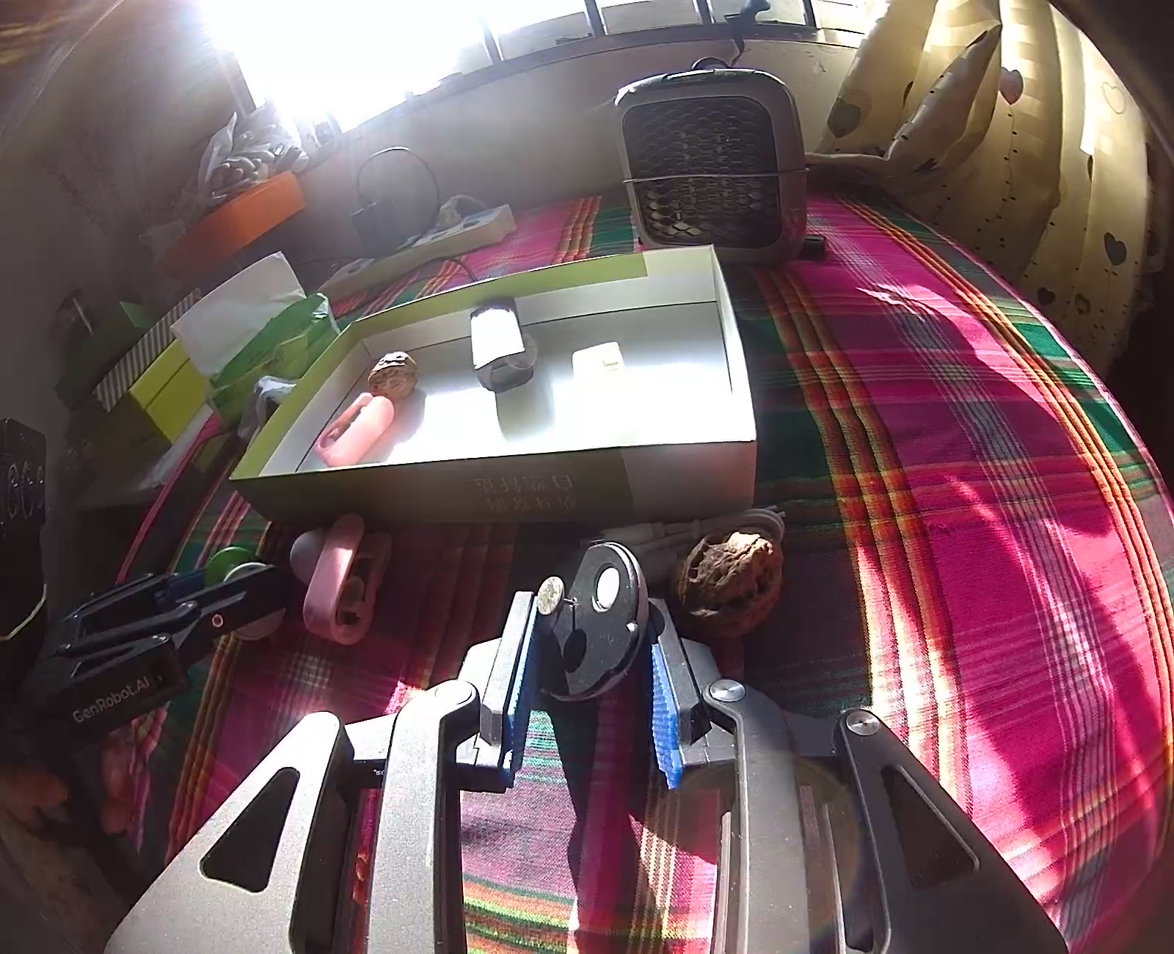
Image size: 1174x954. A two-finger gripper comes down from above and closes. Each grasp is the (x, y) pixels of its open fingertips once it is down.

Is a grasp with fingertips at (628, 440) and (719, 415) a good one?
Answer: No

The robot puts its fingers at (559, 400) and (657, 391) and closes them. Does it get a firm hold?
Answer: Yes

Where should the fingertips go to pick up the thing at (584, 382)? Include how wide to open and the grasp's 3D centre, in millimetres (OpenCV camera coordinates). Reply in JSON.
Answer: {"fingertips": [[559, 409], [655, 391]], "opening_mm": 41, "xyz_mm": [10, -39, 186]}

